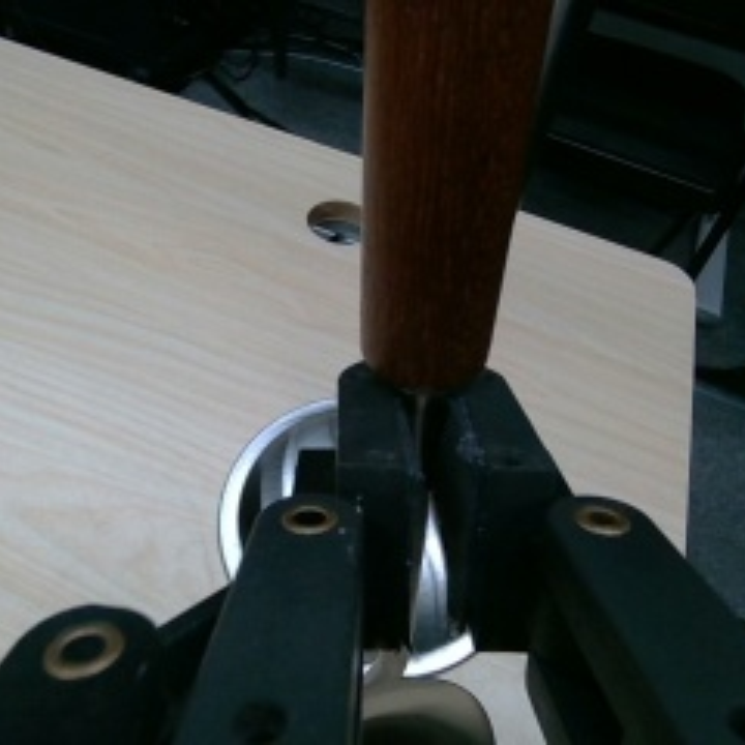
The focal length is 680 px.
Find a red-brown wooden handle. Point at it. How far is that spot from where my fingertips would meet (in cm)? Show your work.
Where the fingertips would meet: at (409, 411), depth ≈ 11.2 cm
Red-brown wooden handle: at (454, 51), depth ≈ 6.7 cm
Ahead = object depth - fingertip depth = 6.7 - 11.2 = -4.5 cm
Right of the fingertips ≈ 0.1 cm
Down from the fingertips ≈ -3.9 cm
Distance = √(ahead² + right² + down²) = √((-4.5)² + 0.1² + (-3.9)²) = 6.0 cm
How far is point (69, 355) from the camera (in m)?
0.365
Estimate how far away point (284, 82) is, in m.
1.758
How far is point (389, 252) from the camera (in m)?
0.084
